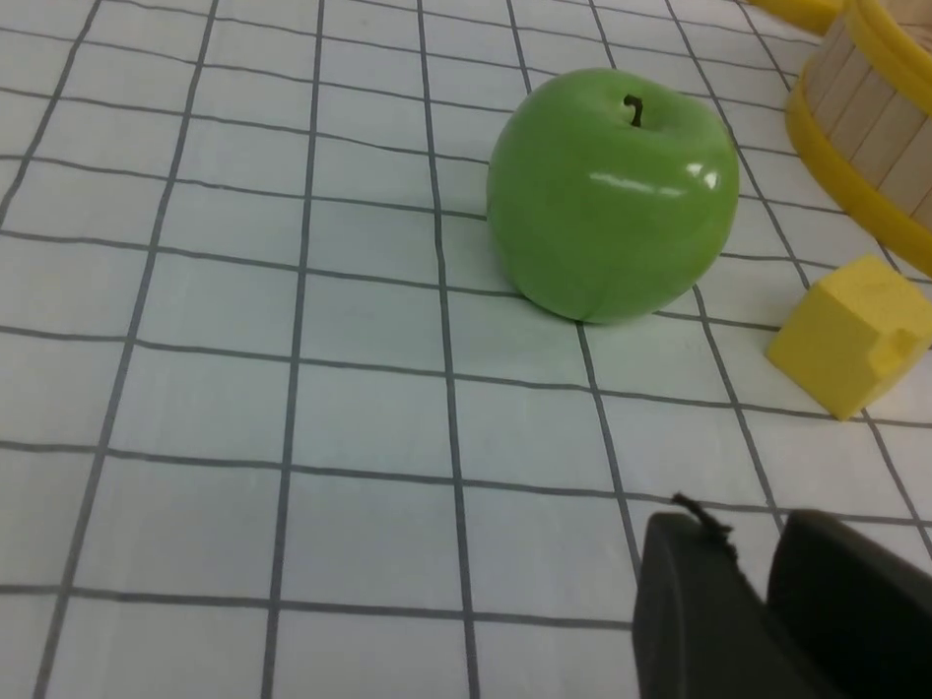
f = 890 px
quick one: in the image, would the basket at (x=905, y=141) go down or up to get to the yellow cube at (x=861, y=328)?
down
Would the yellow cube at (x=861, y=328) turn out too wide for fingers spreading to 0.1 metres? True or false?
false
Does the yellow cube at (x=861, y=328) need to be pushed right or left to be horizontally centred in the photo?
left
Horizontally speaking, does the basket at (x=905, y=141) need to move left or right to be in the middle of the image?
left
